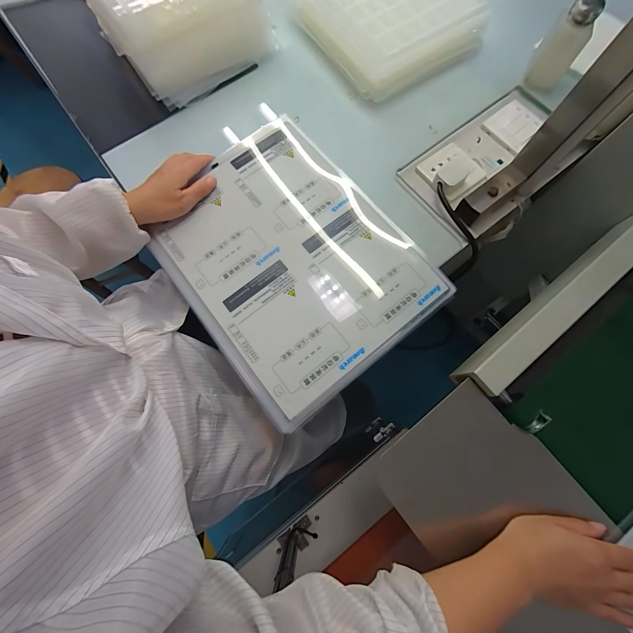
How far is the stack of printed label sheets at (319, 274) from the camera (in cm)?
40.5
